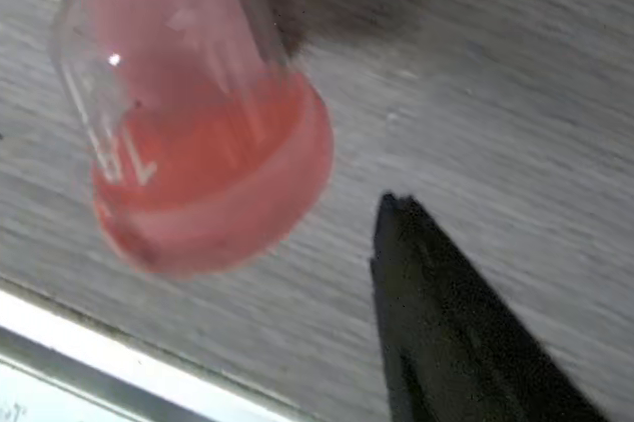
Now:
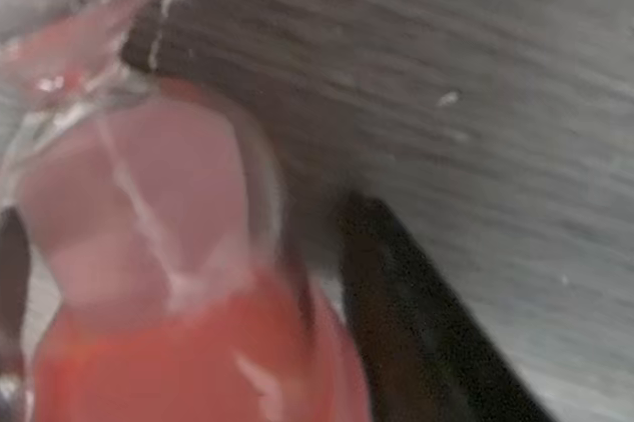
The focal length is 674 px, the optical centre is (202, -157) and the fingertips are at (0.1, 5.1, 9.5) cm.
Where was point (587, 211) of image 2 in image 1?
[484, 34]
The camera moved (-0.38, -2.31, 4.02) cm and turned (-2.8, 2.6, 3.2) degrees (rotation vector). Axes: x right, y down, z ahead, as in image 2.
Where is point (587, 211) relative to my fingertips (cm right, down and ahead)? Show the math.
Same point in image 1: (484, 34)
Lens distortion: small
Corrected for the turn = (484, 34) rotated by (2.8, -2.6, -3.2) degrees = (455, -19)
Parallax in y = -19 - 211 = -230 px
Pixels from centre = -19 - (-157) = 138 px
Depth = (focal length × move down - pixels from centre × move ahead) / parallax = (674 × (-2.31) - 138 × 4.02) / (-230) = (-1556.94 - 554.76) / (-230) = -2111.7 / (-230) = 9.2 cm
Right of the camera ≈ 5.3 cm
Down from the camera ≈ 4.7 cm
From the fingertips = (right, down, depth) - fingertips = (5.3, 4.7, 9.2) - (0.1, 5.1, 9.5) = (5.2, -0.4, -0.3) cm
Between the fingers? no
